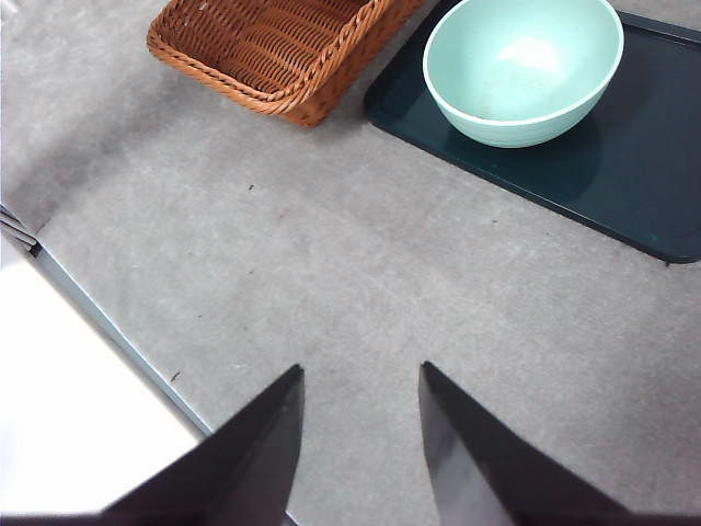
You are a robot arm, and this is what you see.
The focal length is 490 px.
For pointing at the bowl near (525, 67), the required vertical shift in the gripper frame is up.
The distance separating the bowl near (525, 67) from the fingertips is 321 mm.
